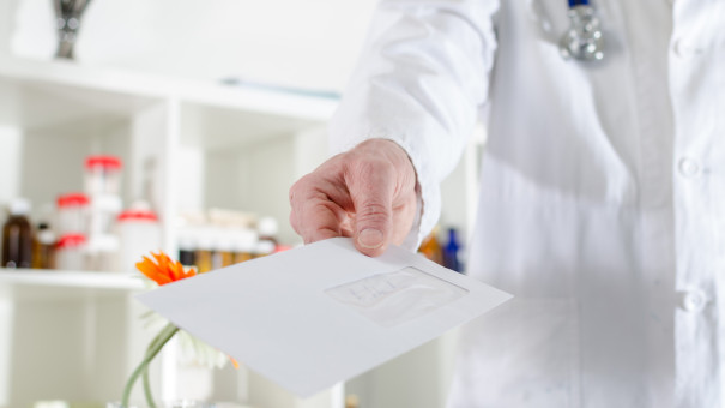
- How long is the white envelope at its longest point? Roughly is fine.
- 27 cm.
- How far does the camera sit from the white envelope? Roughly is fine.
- 88 cm.
